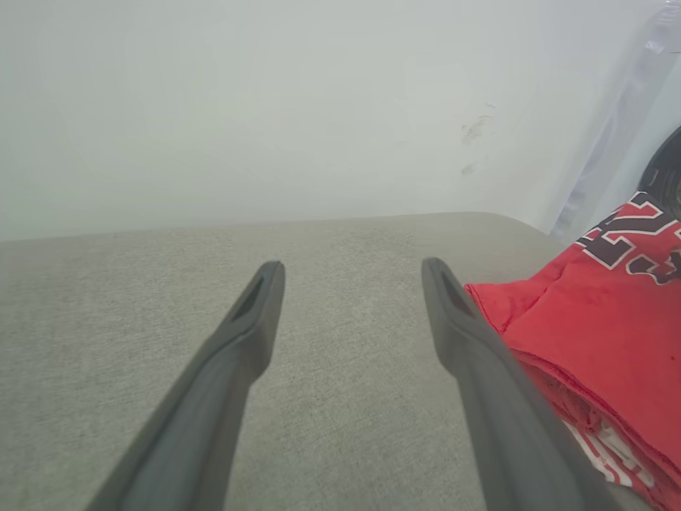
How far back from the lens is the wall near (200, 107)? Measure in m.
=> 0.500 m
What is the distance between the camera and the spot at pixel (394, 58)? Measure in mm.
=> 582 mm
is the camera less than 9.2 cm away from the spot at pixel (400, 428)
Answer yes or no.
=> No
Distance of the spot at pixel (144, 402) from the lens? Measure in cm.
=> 20.1 cm
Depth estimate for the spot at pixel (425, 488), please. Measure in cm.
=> 18.5 cm
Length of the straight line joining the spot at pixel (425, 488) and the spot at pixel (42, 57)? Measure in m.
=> 0.570 m
